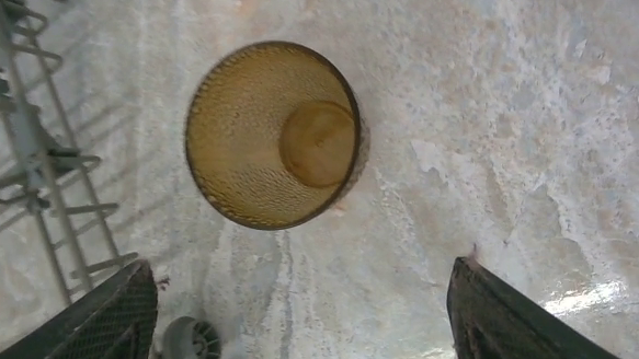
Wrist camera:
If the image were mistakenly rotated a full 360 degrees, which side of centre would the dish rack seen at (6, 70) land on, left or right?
Left
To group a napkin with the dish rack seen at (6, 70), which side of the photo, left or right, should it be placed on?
Left
